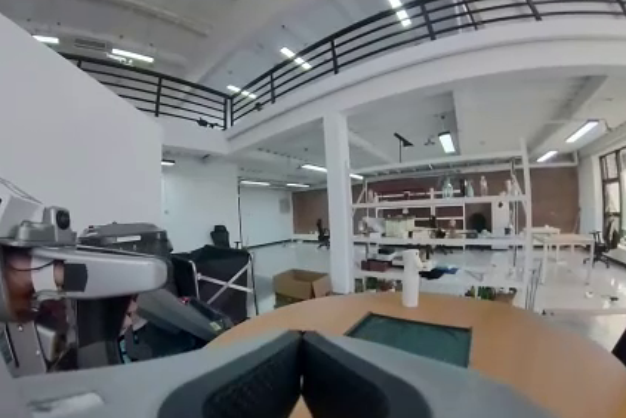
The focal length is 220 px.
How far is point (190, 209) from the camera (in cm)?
453.3
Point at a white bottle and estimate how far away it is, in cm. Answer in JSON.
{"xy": [410, 280], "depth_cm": 67.7}
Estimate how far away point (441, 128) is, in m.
3.593
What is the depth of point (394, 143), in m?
4.471
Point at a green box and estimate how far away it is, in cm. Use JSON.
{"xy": [415, 337], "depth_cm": 40.4}
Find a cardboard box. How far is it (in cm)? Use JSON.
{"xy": [304, 286], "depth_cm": 251.4}
